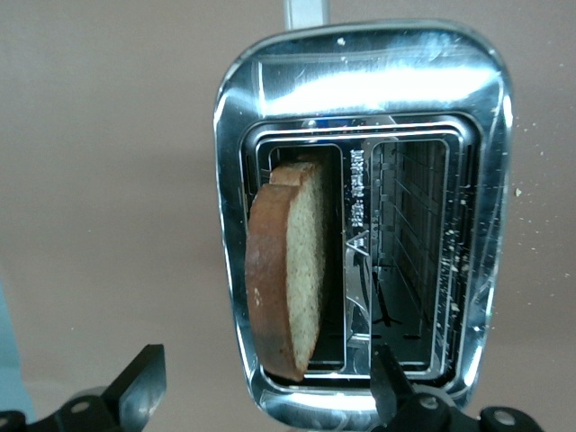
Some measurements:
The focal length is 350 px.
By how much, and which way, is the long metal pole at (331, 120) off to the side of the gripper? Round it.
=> I don't see a long metal pole.
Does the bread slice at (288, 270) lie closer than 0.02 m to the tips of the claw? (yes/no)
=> no
